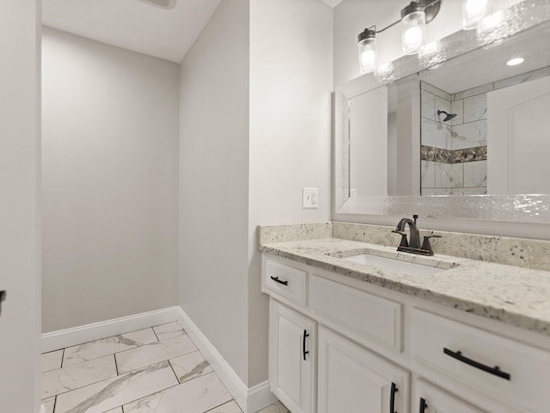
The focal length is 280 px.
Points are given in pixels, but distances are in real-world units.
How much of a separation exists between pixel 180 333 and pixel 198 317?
1.12ft

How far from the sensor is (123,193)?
2484 millimetres

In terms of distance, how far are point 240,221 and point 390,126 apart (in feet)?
3.32

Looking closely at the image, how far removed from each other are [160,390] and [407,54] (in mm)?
2367

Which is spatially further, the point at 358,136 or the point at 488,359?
the point at 358,136

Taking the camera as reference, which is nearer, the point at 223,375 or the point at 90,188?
the point at 223,375

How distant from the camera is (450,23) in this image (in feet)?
4.22

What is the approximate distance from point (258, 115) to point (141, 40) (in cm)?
154

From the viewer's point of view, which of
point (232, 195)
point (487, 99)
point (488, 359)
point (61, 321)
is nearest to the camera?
point (488, 359)

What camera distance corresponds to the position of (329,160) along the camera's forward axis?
188 centimetres

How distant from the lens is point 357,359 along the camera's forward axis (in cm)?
103

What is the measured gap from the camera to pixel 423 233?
4.51ft

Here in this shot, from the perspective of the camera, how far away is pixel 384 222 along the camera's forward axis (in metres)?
1.60

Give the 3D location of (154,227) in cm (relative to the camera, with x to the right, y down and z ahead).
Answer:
(-111, 19, 263)

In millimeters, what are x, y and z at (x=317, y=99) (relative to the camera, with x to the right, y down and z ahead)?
(274, -691, 1816)

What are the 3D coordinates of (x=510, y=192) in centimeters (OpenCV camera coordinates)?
(95, -6, 111)

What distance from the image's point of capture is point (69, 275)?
229 cm

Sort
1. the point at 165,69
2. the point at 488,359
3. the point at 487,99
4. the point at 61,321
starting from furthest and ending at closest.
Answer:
the point at 165,69, the point at 61,321, the point at 487,99, the point at 488,359

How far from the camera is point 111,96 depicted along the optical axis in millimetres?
2420

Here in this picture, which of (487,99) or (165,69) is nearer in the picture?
(487,99)

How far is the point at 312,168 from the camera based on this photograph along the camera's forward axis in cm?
179

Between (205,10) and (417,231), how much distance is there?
197cm

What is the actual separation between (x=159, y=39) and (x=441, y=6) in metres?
2.05
